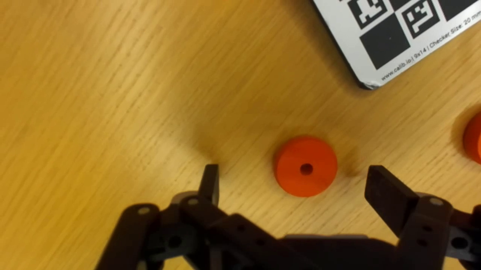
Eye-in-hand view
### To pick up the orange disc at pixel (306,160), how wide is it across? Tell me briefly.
Just about 1.4 inches.

